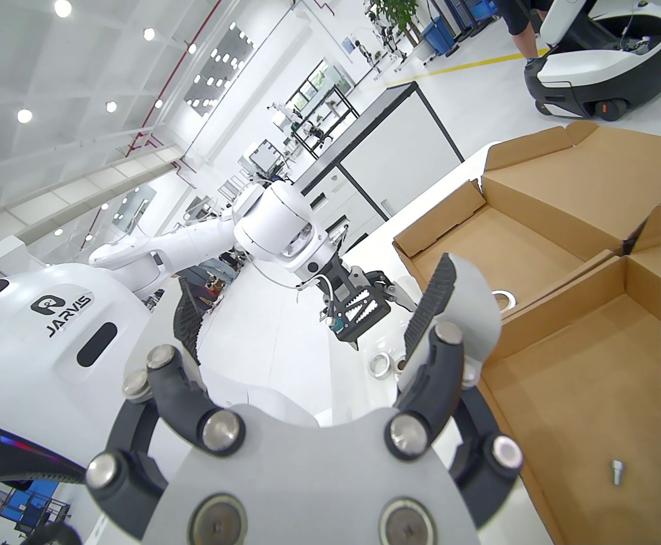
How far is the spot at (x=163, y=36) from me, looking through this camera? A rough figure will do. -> approximately 14 feet
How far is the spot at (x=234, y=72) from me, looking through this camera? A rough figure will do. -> approximately 17 feet
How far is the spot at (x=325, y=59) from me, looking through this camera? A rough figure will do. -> approximately 17 feet
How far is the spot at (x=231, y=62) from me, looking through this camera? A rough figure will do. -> approximately 17 feet
